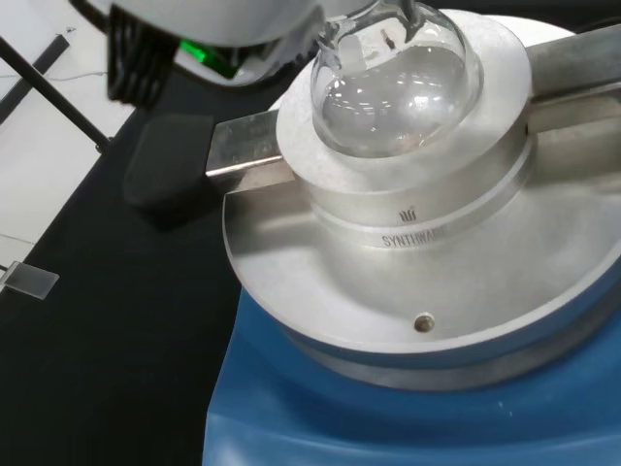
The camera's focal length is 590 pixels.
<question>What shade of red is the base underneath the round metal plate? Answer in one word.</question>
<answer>Blue</answer>
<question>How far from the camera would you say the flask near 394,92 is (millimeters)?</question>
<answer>Estimated at 166 mm.</answer>
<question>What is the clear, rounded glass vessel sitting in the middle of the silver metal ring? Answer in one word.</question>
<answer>Flask</answer>
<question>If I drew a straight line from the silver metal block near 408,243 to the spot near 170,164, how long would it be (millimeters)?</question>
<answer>I'd say 87 mm.</answer>
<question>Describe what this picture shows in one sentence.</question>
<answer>A clear round glass vessel sits in a silver metal holder on top of a blue base, with a dark surface beside it and part of a gripper at the top.</answer>
